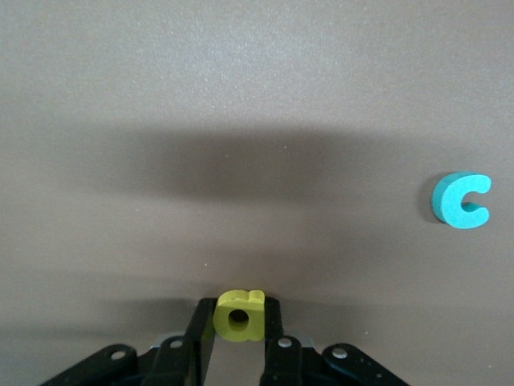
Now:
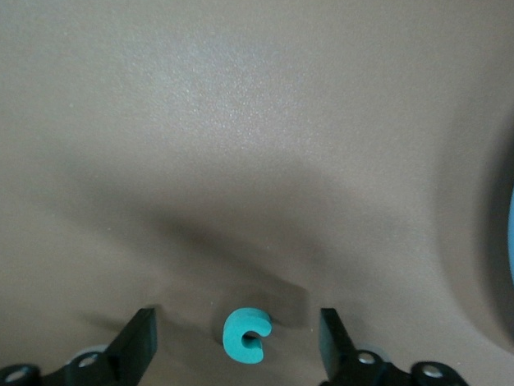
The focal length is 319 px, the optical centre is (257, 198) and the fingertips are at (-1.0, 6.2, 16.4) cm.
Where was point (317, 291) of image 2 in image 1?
out of view
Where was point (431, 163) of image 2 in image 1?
out of view
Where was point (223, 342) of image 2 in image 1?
[443, 213]
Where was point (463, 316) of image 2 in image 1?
out of view
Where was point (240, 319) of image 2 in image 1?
[454, 184]
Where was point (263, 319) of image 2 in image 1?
[477, 175]
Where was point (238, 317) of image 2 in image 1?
[450, 183]
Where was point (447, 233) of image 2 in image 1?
out of view
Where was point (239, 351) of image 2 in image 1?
[461, 217]
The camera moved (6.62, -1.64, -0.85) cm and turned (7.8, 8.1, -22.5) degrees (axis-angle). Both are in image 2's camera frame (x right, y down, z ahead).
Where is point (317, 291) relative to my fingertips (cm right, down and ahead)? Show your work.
In image 1: out of view, so can't triangulate
Estimated depth ≈ 16.2 cm
Right of the camera = (x - centre x) * depth / focal length = (317 - 257) * 16.2 / 319 = 3.0 cm
Down from the camera = (y - centre y) * depth / focal length = (291 - 198) * 16.2 / 319 = 4.7 cm
Offset = (right, down, depth) - fingertips = (3.0, 4.7, 16.2) - (-1.0, 6.2, 16.4) = (4.0, -1.5, -0.2) cm
Between the fingers? maybe
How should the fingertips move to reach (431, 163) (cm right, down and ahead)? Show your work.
In image 1: out of view, so can't triangulate
Estimated depth ≈ 15.6 cm
Right of the camera = (x - centre x) * depth / focal length = (431 - 257) * 15.6 / 319 = 8.5 cm
Down from the camera = (y - centre y) * depth / focal length = (163 - 198) * 15.6 / 319 = -1.7 cm
Offset = (right, down, depth) - fingertips = (8.5, -1.7, 15.6) - (-1.0, 6.2, 16.4) = (9.5, -7.9, -0.8) cm
Between the fingers? no
